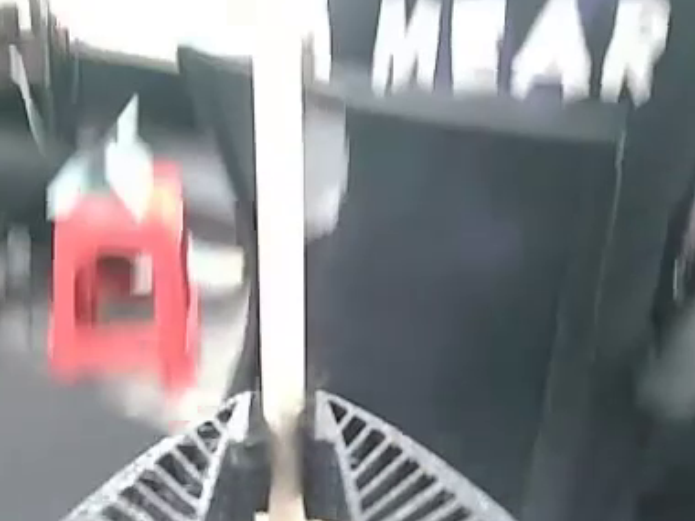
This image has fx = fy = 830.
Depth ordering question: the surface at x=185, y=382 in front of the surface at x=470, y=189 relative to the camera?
nope
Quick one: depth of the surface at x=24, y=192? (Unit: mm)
1715 mm
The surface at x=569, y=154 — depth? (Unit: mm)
691 mm
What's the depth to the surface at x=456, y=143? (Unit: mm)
712 mm
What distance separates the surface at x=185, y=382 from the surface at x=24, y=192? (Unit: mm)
520 mm
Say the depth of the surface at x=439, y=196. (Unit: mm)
741 mm
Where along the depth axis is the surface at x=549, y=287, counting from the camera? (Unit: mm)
745 mm
